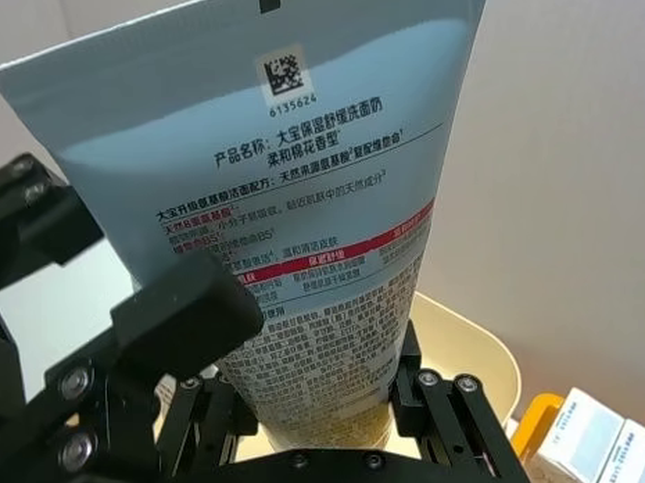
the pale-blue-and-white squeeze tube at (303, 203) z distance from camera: 9.4 centimeters
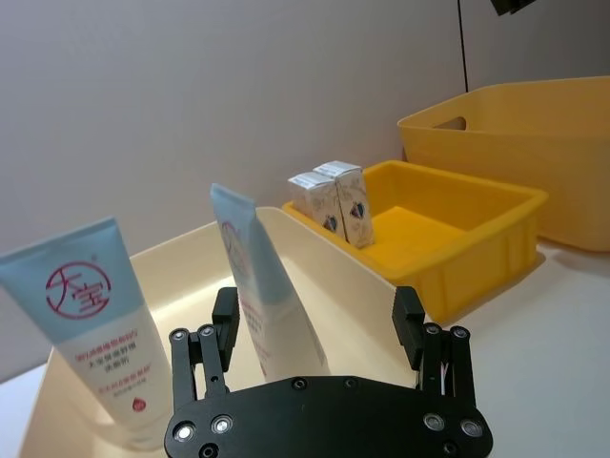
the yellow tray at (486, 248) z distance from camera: 31.4 centimeters
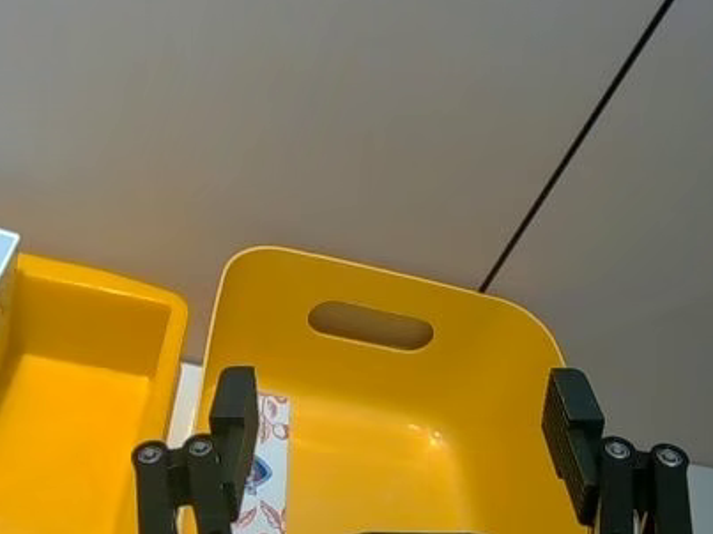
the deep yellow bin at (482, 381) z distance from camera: 45.5 centimeters
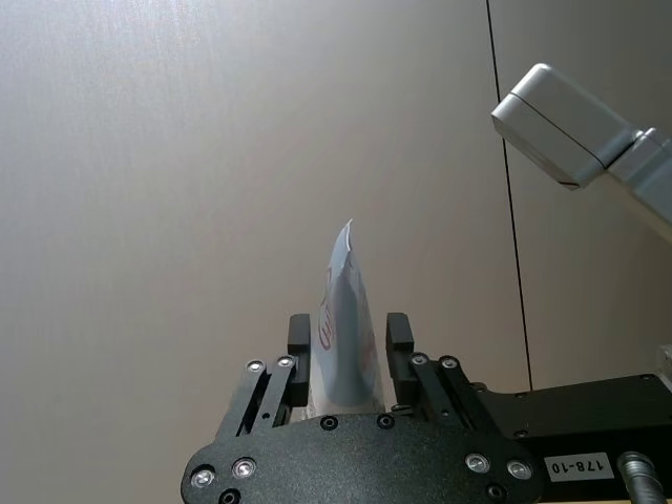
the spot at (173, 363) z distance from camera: 39.0 centimeters
